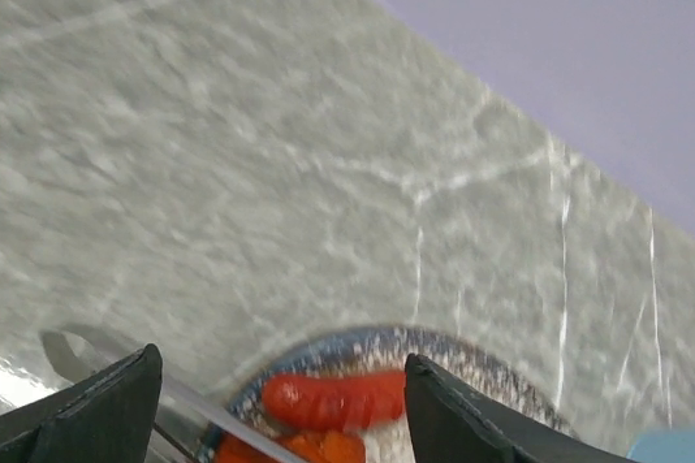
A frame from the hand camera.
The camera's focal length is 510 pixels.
Question: The gripper must shift which way to line up with the speckled plate at pixel (x=359, y=350), left or right?
Answer: right

Question: What's the distance to the speckled plate at pixel (x=359, y=350) from the camera position (m)? Leave out the unit.
Answer: 0.285

